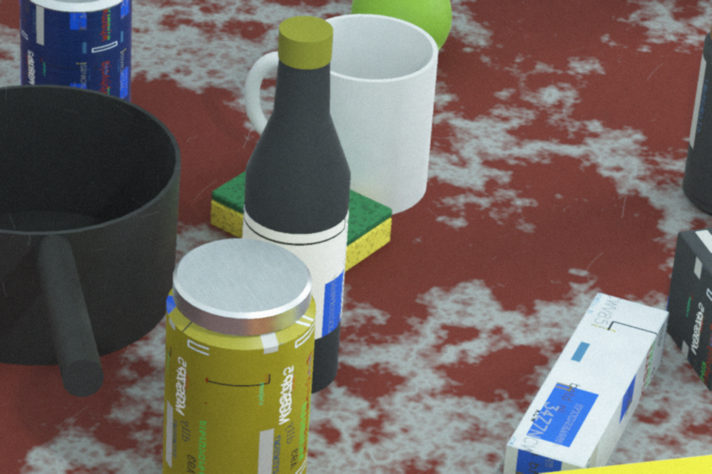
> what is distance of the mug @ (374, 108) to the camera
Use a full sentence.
The range from the camera to the mug @ (374, 108) is 1.66 metres.
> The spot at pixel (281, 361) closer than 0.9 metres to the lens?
no
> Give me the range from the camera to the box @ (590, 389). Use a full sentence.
The distance from the camera to the box @ (590, 389) is 1.50 metres.
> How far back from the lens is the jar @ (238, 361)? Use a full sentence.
The estimated depth of the jar @ (238, 361) from the camera is 1.37 metres.
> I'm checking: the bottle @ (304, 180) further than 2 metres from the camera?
no
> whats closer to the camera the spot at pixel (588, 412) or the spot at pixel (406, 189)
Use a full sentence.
Between the spot at pixel (588, 412) and the spot at pixel (406, 189), the one that comes first in depth is the spot at pixel (588, 412).
